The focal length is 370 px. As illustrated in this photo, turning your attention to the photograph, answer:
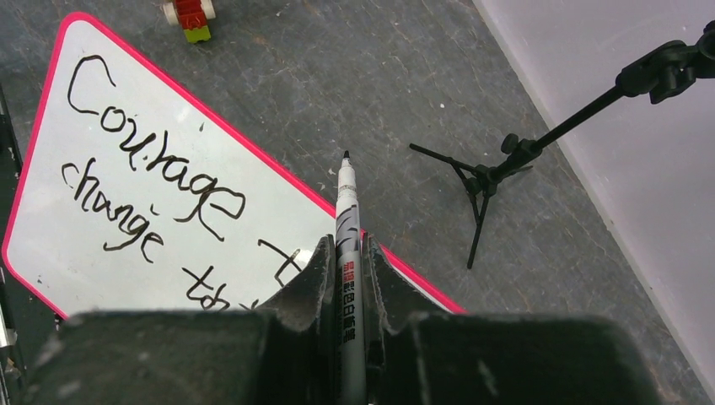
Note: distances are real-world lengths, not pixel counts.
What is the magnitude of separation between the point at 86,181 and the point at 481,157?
48.1 cm

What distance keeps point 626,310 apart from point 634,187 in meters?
0.173

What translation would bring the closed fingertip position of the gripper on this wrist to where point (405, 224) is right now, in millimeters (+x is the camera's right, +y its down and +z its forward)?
(69, 11, 346)

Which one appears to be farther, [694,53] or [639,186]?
[639,186]

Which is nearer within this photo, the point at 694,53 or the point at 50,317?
the point at 694,53

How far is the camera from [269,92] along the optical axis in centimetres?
51.9

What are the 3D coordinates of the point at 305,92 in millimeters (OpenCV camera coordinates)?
(-72, -161, 527)

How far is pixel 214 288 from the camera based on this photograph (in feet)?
1.030

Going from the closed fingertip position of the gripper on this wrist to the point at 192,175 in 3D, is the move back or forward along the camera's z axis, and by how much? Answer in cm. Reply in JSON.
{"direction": "forward", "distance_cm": 13.9}

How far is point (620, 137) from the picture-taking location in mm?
506

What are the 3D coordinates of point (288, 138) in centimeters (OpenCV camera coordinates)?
(-9.2, -9.0, 50.4)

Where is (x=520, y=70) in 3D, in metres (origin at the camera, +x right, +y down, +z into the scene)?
(0.270, -0.218, 0.594)

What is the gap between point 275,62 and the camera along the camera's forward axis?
53.4cm

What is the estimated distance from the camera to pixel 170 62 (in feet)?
1.671

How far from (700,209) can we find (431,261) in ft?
1.088

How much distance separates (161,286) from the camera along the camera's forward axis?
0.332 m

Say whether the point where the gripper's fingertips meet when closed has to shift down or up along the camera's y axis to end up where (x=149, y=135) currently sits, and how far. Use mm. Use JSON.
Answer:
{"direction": "up", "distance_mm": 71}

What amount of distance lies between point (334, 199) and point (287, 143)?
102mm

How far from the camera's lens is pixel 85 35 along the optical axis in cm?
28.2

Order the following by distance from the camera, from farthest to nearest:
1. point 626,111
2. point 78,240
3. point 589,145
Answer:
point 589,145, point 626,111, point 78,240

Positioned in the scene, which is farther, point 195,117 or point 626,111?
point 626,111

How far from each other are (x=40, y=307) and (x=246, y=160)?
339 mm

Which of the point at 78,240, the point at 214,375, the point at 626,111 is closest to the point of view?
the point at 214,375

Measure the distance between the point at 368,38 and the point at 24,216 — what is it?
0.488 metres

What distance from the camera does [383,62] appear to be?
0.560m

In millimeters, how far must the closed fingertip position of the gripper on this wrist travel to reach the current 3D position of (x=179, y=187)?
206

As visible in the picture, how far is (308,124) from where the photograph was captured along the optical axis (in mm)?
514
